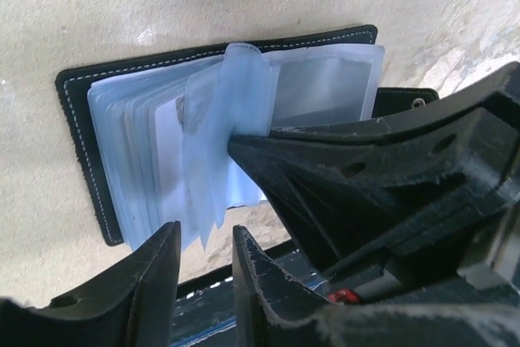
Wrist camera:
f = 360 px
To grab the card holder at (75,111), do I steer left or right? Left.
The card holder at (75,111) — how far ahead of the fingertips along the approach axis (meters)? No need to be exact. 0.03 m.
